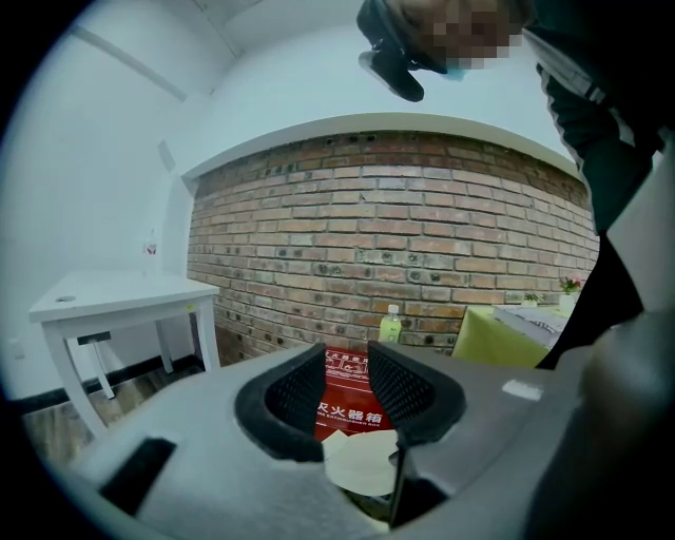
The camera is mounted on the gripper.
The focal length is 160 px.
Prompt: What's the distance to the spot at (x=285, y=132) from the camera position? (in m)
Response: 0.536 meters.

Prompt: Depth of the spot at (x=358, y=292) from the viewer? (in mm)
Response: 583 millimeters.

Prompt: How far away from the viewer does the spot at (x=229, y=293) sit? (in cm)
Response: 74.7 centimeters.

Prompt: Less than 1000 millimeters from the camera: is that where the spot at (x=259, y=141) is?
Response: Yes.

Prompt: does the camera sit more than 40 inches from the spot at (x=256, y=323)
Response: No.

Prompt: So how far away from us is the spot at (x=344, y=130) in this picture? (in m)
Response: 0.531 meters.

